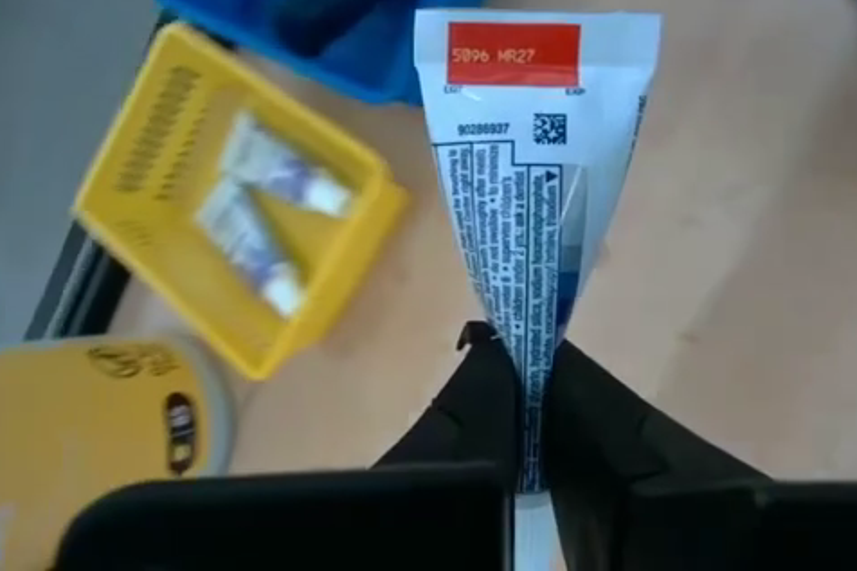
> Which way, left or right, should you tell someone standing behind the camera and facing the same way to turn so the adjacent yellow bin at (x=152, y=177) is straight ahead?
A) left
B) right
A
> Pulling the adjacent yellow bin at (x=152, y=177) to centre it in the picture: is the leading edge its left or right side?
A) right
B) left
A
